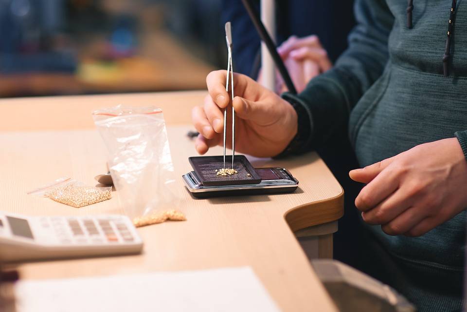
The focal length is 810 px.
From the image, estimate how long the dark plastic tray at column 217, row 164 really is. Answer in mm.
73
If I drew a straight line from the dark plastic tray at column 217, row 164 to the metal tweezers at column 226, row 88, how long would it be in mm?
83
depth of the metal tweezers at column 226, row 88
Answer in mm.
884
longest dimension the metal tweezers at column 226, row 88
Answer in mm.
156
